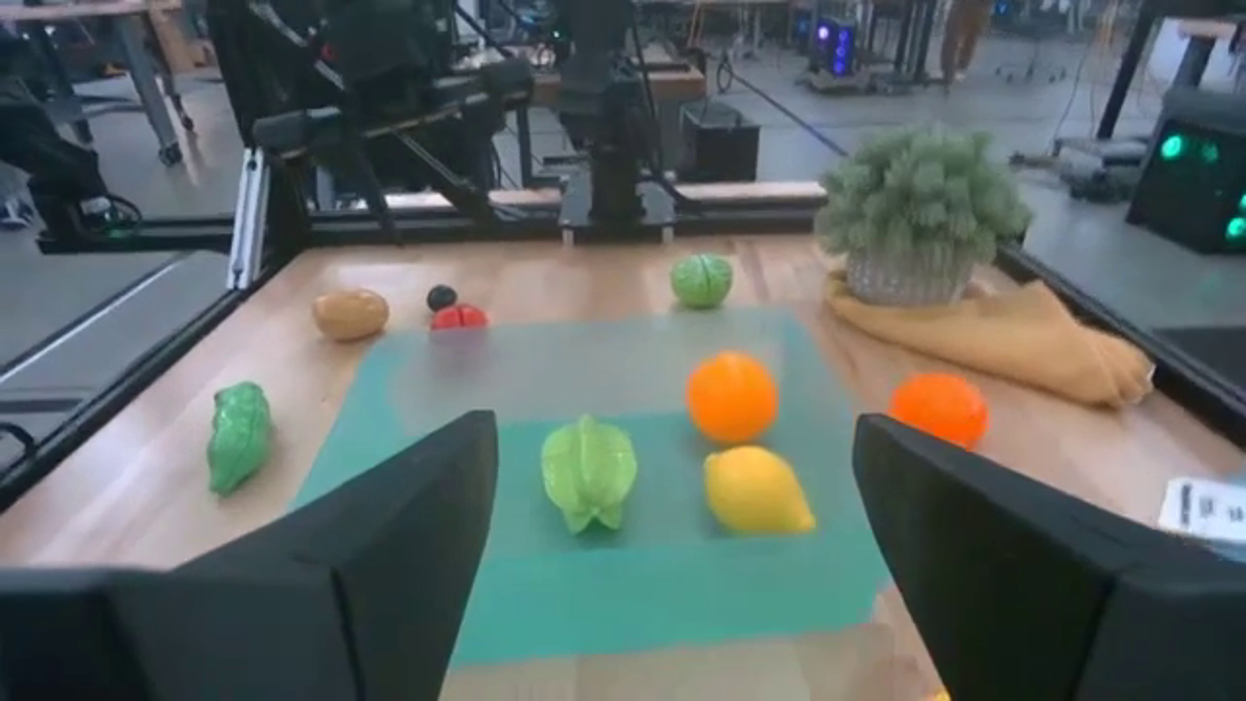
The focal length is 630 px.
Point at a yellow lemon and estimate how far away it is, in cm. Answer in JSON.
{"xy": [754, 495], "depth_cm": 30.1}
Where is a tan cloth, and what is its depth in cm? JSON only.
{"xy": [1009, 333], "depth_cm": 44.1}
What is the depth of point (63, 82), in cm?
357.1
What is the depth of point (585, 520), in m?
0.313
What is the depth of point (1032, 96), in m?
4.343
